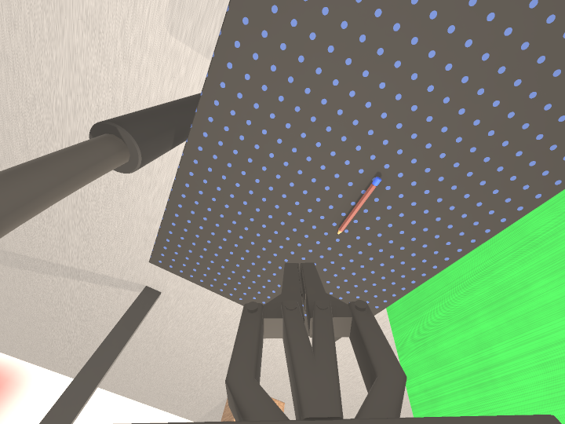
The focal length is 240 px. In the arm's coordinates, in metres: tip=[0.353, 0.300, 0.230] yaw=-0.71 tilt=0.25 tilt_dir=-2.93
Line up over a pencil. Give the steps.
Pencil: pixel (359, 204)
Where the gripper would land: (314, 133)
Offset right in the picture ≈ 0.084 m
Offset up in the picture ≈ -0.112 m
Picture right, in the arm's axes = (cos(yaw), sin(yaw)) = (cos(-0.71), sin(-0.71)) = (0.758, -0.652)
Picture up, in the arm's axes = (-sin(yaw), cos(yaw)) = (0.652, 0.758)
Move = offset right × picture right + offset up × picture up = 0.084 × (0.758, -0.652) + (-0.112) × (0.652, 0.758) = (-0.009, -0.140) m
Goal = tip + move = (0.353, 0.300) + (-0.009, -0.140) = (0.344, 0.160) m
Length of the move = √((-0.009)² + (-0.140)²) = 0.140 m
Already lined up (within 0.02 m)? 0.140 ≥ 0.02, so no
